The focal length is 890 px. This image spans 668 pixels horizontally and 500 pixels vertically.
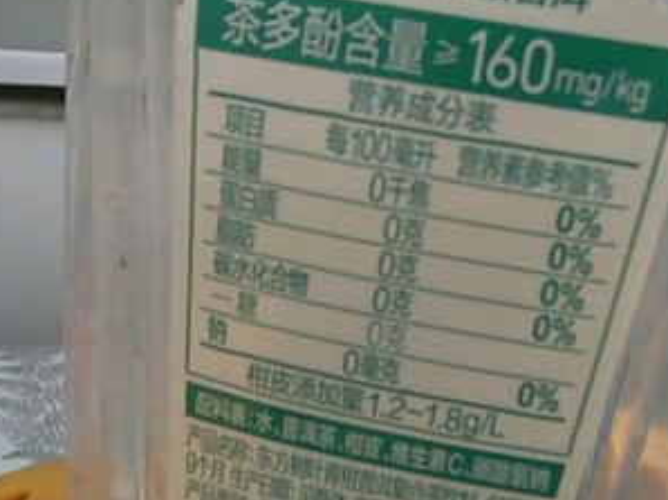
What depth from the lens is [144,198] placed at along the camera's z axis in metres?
0.065

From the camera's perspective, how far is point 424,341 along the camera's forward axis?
6.3cm

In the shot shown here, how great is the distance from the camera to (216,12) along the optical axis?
0.057 meters

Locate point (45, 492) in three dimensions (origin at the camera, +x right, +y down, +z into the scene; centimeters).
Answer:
(-2.7, 2.2, 8.4)

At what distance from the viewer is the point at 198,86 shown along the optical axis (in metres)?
0.059

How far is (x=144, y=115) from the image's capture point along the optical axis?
0.064 m

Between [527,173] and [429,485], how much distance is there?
25 mm

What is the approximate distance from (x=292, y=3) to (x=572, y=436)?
0.037 metres

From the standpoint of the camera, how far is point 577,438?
6.5 centimetres

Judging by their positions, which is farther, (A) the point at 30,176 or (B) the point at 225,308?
(A) the point at 30,176

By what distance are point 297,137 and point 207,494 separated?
0.100ft

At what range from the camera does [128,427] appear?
0.073 meters

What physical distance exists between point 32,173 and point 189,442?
0.750m

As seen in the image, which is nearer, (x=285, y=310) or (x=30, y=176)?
(x=285, y=310)

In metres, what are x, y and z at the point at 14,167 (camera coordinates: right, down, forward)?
(-0.279, -0.073, 0.765)

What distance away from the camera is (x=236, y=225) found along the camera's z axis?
6.2 cm
